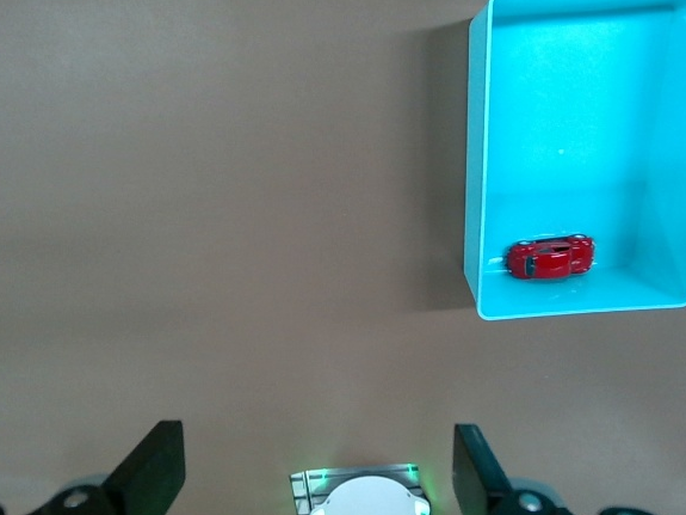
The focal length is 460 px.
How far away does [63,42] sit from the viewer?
51.1 cm

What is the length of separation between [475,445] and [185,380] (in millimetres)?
598

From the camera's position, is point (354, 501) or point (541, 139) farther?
point (354, 501)

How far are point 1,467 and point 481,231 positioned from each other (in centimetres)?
78.1

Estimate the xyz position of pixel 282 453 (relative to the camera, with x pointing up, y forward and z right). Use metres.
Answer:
(-0.300, 0.700, -0.093)

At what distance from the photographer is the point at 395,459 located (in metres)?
0.71

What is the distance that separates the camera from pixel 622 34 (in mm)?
503

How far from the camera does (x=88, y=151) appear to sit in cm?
54.9

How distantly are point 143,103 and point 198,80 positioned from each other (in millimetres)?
71

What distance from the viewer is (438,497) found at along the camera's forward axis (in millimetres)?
734

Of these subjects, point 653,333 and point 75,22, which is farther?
point 653,333

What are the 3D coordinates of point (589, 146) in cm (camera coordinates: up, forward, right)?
(13.2, 54.3, 29.5)

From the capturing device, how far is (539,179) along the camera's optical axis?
0.56m

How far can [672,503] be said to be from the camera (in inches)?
29.02

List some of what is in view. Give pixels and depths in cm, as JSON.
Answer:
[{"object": "car", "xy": [548, 256], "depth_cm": 55.8}]

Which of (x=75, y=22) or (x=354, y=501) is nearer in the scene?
(x=75, y=22)

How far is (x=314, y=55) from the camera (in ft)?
1.69

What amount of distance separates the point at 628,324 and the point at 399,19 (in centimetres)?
49.7
